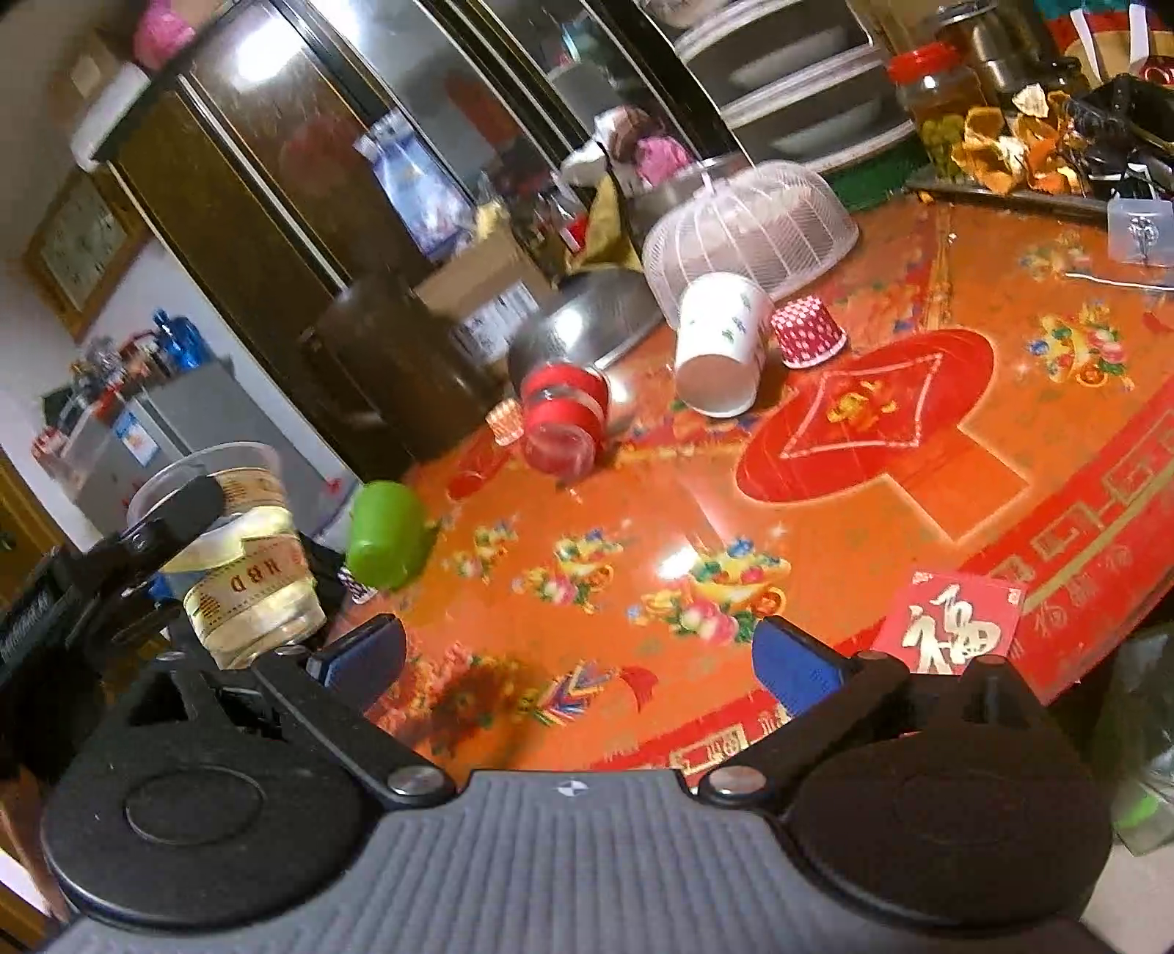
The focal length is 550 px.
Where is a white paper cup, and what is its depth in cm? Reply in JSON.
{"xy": [720, 352], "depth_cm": 30.7}
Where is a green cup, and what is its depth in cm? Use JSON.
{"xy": [386, 536], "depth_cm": 44.9}
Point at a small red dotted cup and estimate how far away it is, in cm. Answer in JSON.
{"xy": [808, 334], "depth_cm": 31.7}
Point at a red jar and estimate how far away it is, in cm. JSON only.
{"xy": [562, 422], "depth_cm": 38.0}
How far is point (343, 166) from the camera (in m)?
1.055
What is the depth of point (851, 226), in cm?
42.5
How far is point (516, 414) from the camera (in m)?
0.571
